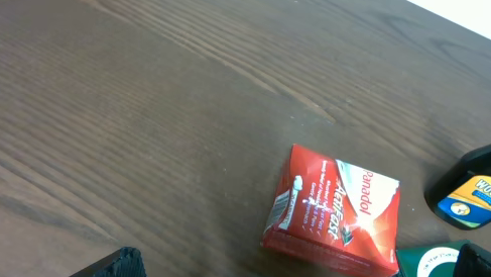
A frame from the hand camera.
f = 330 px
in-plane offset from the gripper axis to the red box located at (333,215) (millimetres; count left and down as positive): -27, 59
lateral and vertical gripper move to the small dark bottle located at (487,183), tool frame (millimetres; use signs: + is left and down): -141, 54
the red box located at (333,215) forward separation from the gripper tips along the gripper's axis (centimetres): 10
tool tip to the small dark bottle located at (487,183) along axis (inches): 5
